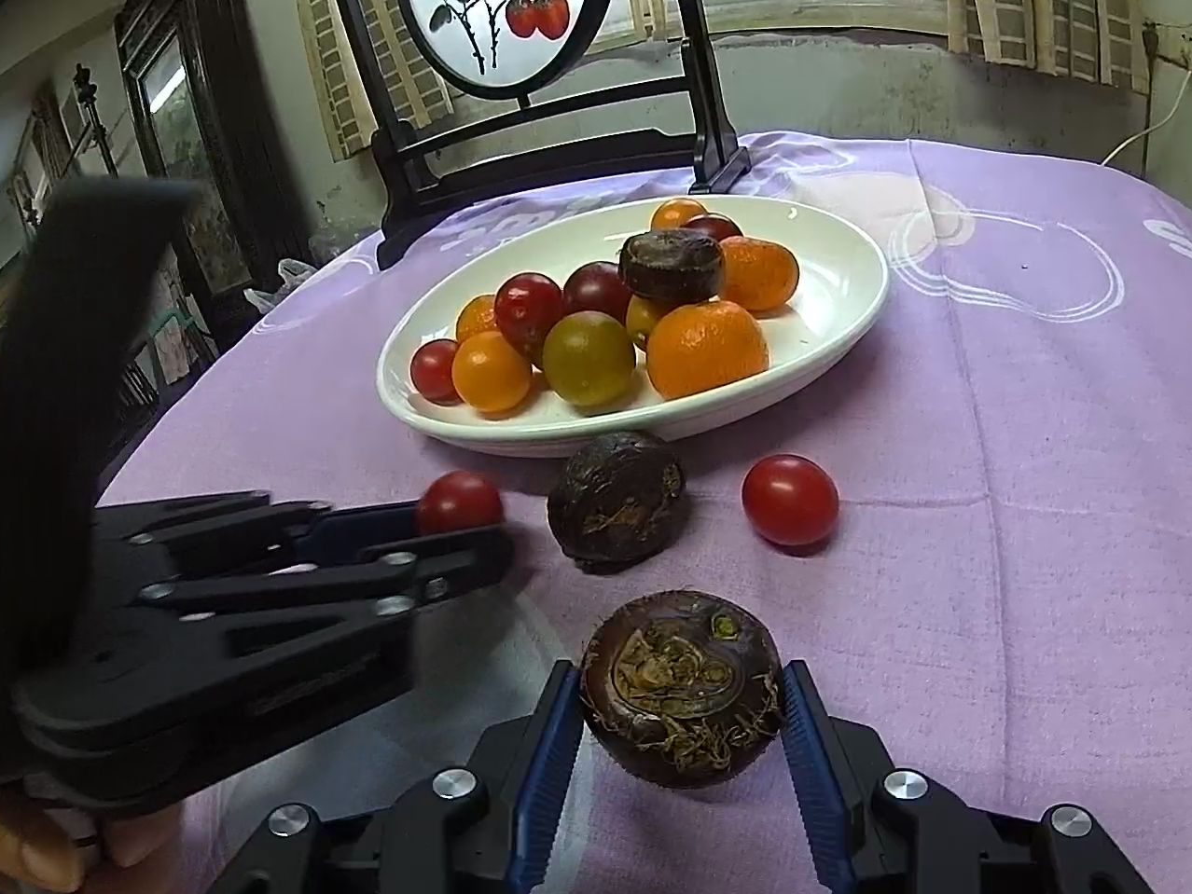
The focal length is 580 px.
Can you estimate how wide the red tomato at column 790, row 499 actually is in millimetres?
30
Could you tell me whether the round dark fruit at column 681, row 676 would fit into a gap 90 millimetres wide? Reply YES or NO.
YES.
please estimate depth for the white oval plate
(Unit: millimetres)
265
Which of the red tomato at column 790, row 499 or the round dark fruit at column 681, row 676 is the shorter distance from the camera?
round dark fruit
